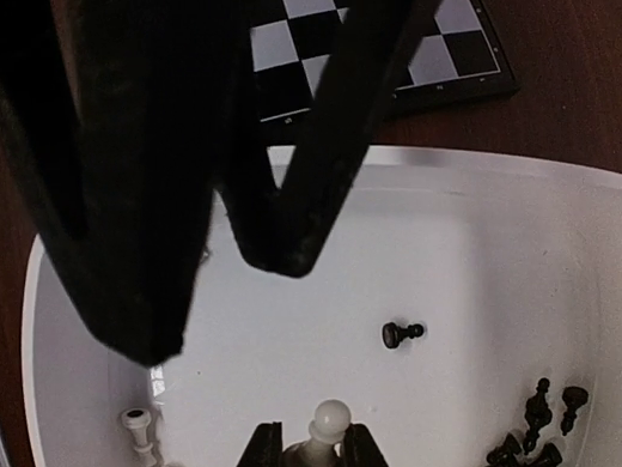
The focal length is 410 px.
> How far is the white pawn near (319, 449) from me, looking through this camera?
Approx. 8.3 cm
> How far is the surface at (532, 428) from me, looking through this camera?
Approx. 22.7 cm
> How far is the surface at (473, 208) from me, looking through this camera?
Approx. 22.1 cm
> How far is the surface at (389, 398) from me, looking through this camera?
Approx. 23.5 cm
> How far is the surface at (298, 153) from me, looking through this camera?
Approx. 6.7 cm
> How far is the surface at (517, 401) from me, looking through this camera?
Approx. 23.6 cm
